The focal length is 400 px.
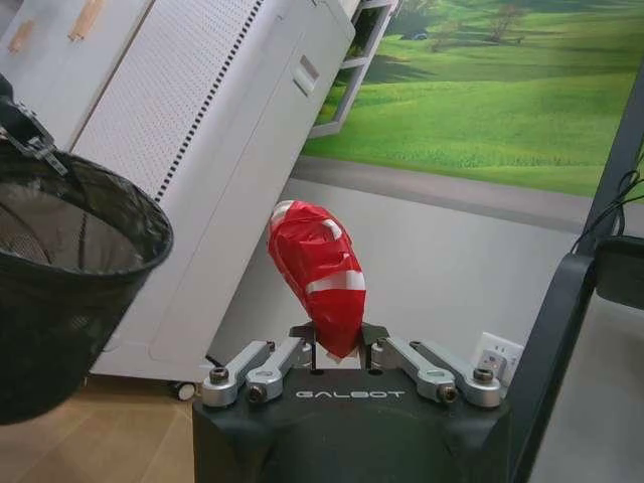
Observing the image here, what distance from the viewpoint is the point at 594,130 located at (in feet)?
2.794

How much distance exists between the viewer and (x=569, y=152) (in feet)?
2.836

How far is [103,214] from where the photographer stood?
535 millimetres

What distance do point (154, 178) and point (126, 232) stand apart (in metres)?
0.292

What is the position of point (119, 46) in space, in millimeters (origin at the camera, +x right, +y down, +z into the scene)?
(-590, -591, 1162)

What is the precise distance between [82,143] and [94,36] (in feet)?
1.613

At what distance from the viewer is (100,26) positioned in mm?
1321

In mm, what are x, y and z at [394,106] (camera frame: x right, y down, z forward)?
(232, -415, 1176)

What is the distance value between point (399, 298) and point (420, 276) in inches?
2.86

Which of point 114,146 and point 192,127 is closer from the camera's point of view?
point 192,127

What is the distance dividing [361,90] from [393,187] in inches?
15.76

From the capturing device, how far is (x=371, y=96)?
1.238 m

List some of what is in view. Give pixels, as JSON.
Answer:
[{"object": "red-and-white wrapper", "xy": [318, 275]}]

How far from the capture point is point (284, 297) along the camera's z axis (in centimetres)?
115.0

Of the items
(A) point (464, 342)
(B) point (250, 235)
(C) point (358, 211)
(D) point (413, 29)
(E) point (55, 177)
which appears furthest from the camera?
(D) point (413, 29)

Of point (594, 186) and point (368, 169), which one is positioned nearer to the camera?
point (594, 186)

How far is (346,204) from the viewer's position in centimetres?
114.4

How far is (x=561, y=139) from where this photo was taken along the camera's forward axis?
2.893ft
